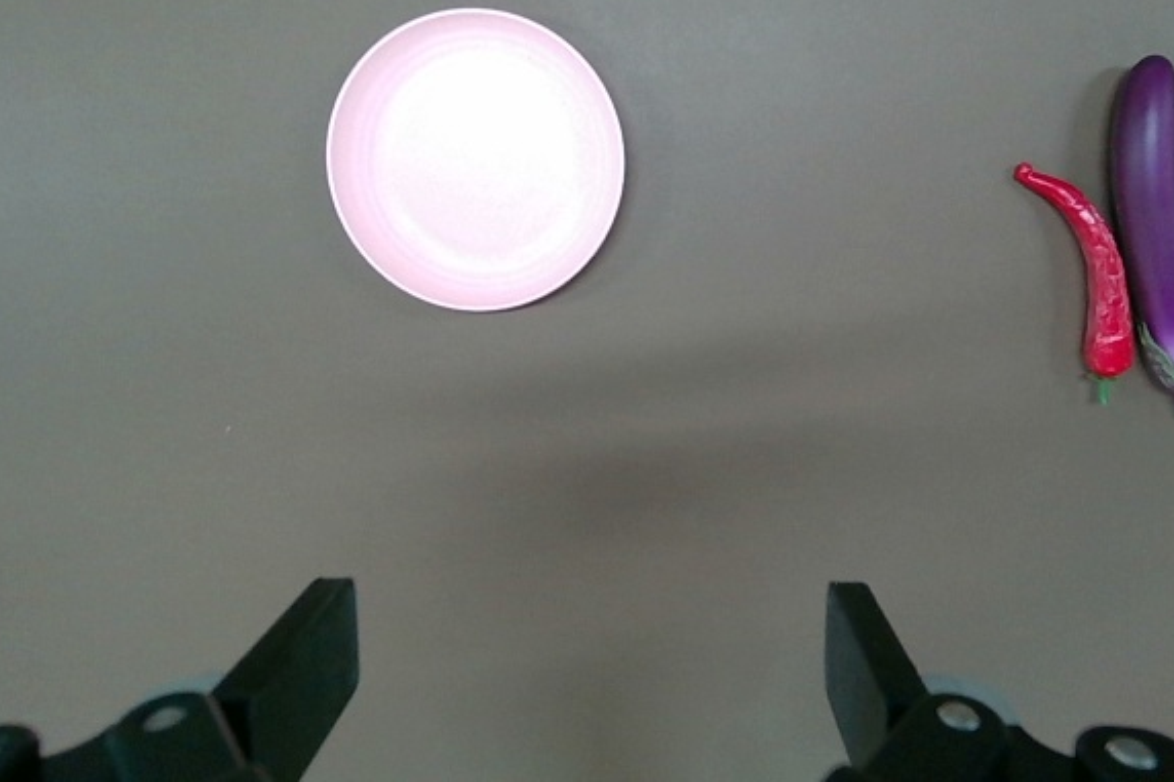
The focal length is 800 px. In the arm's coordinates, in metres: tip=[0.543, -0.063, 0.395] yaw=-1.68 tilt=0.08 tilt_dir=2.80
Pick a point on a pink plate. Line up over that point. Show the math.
Pink plate: at (477, 146)
Spot straight below the gripper: (640, 292)
Offset right in the image ~ -0.110 m
Offset up in the image ~ 0.103 m
Image right, in the arm's axes = (cos(yaw), sin(yaw)) = (cos(-1.68), sin(-1.68)) = (-0.109, -0.994)
Image up, in the arm's axes = (-sin(yaw), cos(yaw)) = (0.994, -0.109)
Move = offset right * image right + offset up * image up = -0.110 * (-0.109, -0.994) + 0.103 * (0.994, -0.109) = (0.114, 0.098) m
Target = tip + move = (0.543, -0.063) + (0.114, 0.098) = (0.657, 0.035) m
Length of the move = sqrt(0.114**2 + 0.098**2) = 0.150 m
Lined up to begin with (within 0.02 m)? 0.150 >= 0.02, so no
